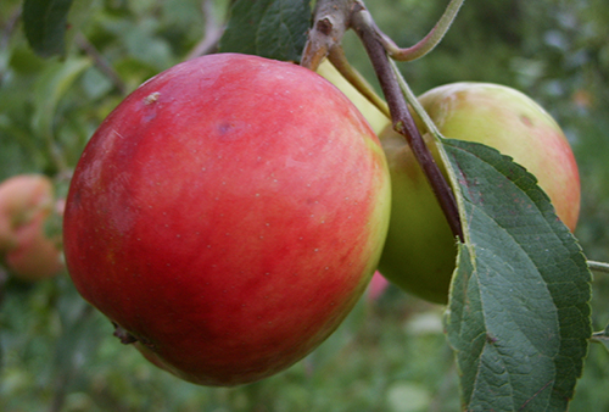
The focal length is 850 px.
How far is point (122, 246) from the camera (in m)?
0.172
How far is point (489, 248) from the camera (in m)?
0.181
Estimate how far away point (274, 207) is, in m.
0.171
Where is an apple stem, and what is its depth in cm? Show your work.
Location: (356, 78)
Edges: (329, 50), (389, 116)
Apparent span = sqrt((389 - 329)**2 + (116 - 50)**2) = 89 px
Actual span ~ 2.2 cm
Distance from the camera = focal length * actual span / apparent span = 850 * 2.2 / 89 = 21.0 cm
